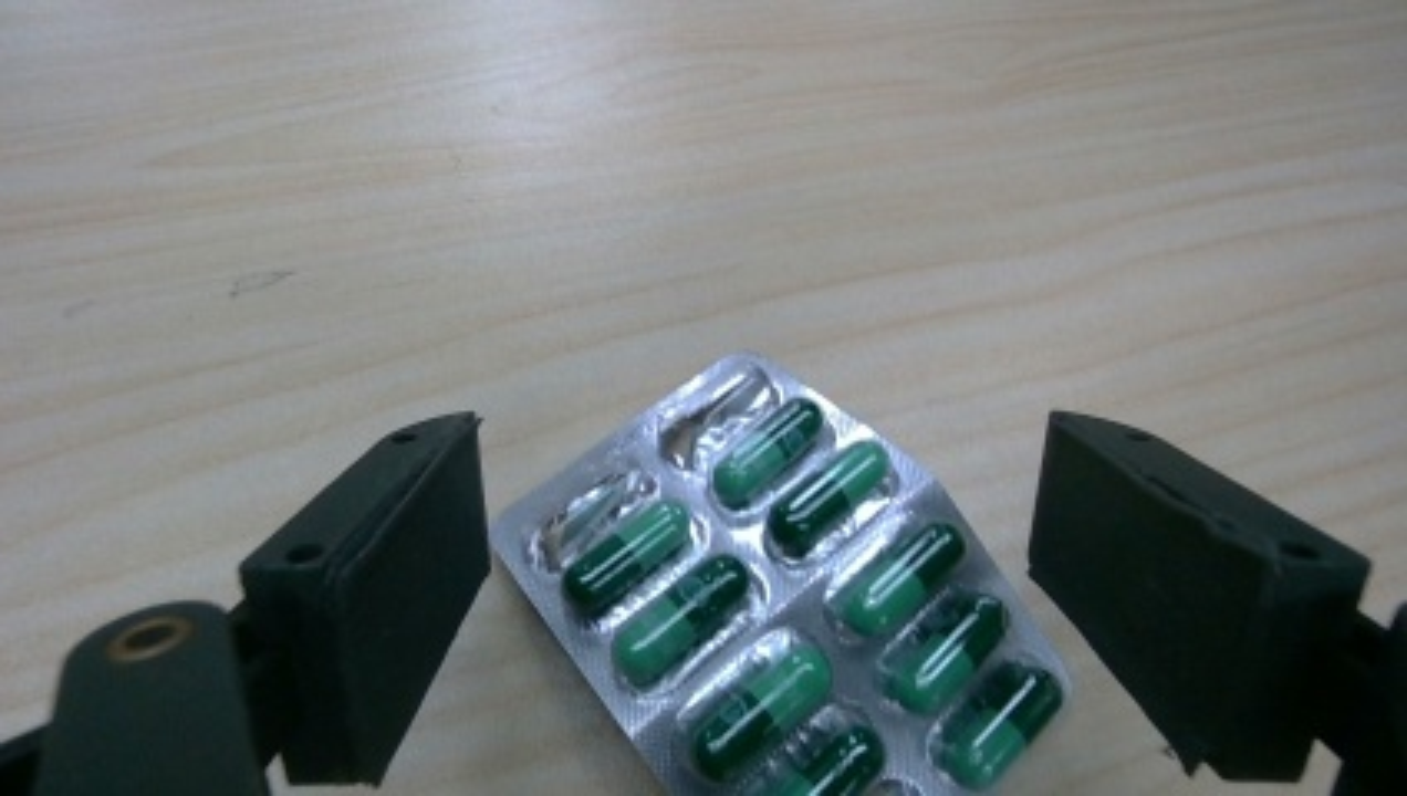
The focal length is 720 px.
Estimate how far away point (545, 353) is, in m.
0.136
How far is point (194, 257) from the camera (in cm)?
14.1
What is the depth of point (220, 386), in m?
0.129
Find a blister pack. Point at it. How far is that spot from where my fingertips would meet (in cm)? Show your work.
Where the fingertips would meet: at (765, 446), depth ≈ 11.4 cm
Blister pack: at (781, 582), depth ≈ 10.2 cm
Forward = object depth - fingertip depth = 10.2 - 11.4 = -1.2 cm
Right of the fingertips ≈ 0.1 cm
Down from the fingertips ≈ 1.8 cm
Distance = √(forward² + right² + down²) = √((-1.2)² + 0.1² + 1.8²) = 2.2 cm
